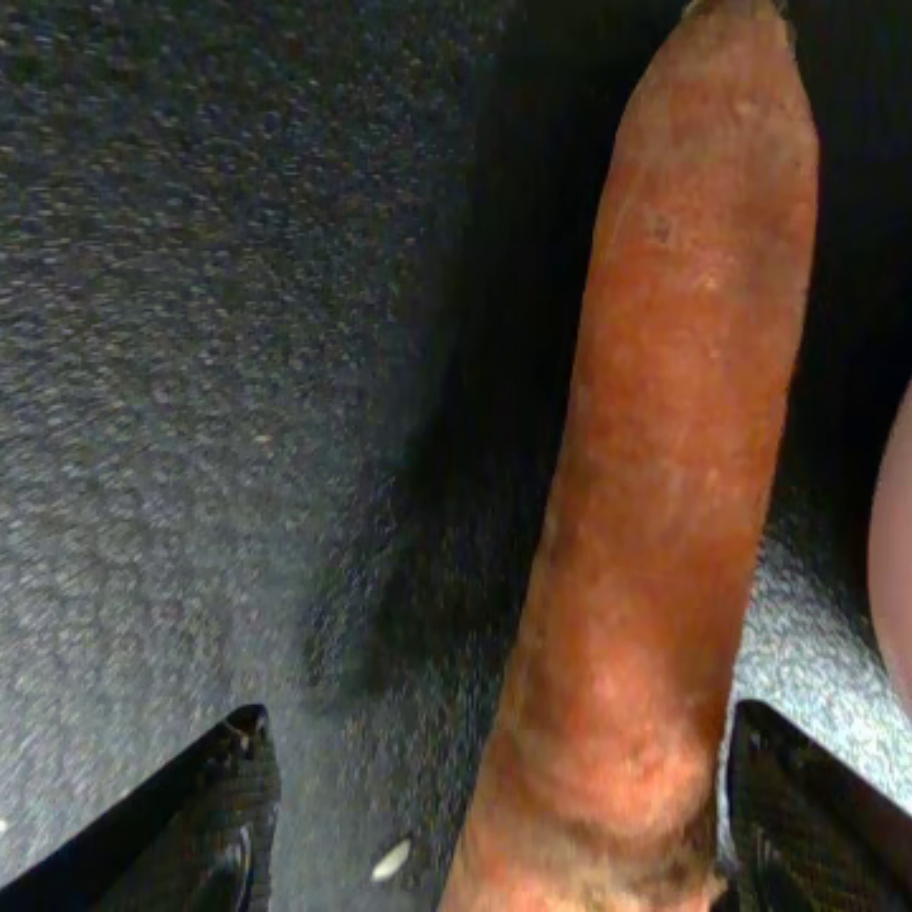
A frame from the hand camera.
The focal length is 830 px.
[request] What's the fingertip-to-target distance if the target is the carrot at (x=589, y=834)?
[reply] Right now, the carrot is 1.6 cm from the gripper tips.
